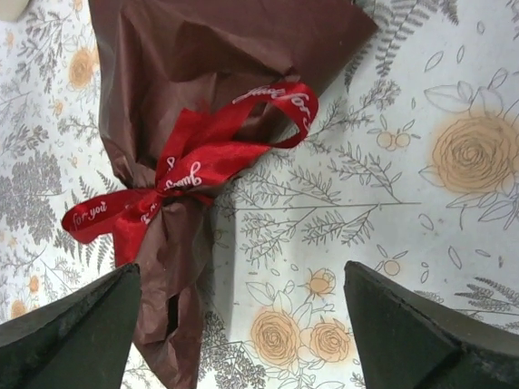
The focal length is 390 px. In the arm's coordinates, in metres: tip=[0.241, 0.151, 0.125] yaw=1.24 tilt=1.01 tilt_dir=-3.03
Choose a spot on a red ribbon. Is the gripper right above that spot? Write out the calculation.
Red ribbon: at (204, 158)
Spot straight below the gripper: (351, 249)
Gap right in the picture ≈ -0.067 m
Gap up in the picture ≈ 0.055 m
Picture right, in the arm's axes = (cos(yaw), sin(yaw)) = (cos(1.24), sin(1.24)) = (0.325, 0.946)
Picture up, in the arm's axes = (-sin(yaw), cos(yaw)) = (-0.946, 0.325)
Move = gap right * picture right + gap up * picture up = -0.067 * (0.325, 0.946) + 0.055 * (-0.946, 0.325) = (-0.074, -0.046) m
Target = tip + move = (0.241, 0.151) + (-0.074, -0.046) = (0.167, 0.105) m
Distance to move = sqrt((-0.074)^2 + (-0.046)^2) = 0.087 m
Lined up (within 0.02 m)? 0.087 >= 0.02, so no
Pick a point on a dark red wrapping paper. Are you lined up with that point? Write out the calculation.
Dark red wrapping paper: at (190, 52)
Spot straight below the gripper: (351, 249)
Gap right in the picture ≈ -0.067 m
Gap up in the picture ≈ 0.116 m
Picture right, in the arm's axes = (cos(yaw), sin(yaw)) = (cos(1.24), sin(1.24)) = (0.325, 0.946)
Picture up, in the arm's axes = (-sin(yaw), cos(yaw)) = (-0.946, 0.325)
Move = gap right * picture right + gap up * picture up = -0.067 * (0.325, 0.946) + 0.116 * (-0.946, 0.325) = (-0.132, -0.026) m
Target = tip + move = (0.241, 0.151) + (-0.132, -0.026) = (0.109, 0.125) m
Distance to move = sqrt((-0.132)^2 + (-0.026)^2) = 0.135 m
Lined up (within 0.02 m)? 0.135 >= 0.02, so no
